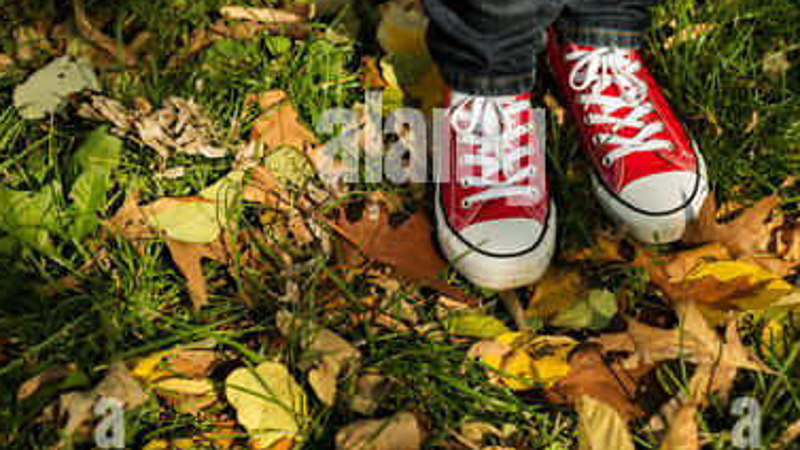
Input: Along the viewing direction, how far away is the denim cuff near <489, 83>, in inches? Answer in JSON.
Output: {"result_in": 32.6}
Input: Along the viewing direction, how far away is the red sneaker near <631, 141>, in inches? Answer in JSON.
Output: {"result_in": 34.5}
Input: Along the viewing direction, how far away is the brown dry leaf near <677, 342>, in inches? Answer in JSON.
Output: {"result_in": 30.9}
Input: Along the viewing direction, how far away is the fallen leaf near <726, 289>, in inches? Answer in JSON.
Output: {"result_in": 31.7}
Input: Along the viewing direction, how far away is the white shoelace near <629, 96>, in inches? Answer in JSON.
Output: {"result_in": 35.2}
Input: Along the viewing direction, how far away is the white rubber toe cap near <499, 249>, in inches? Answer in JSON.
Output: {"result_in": 32.5}
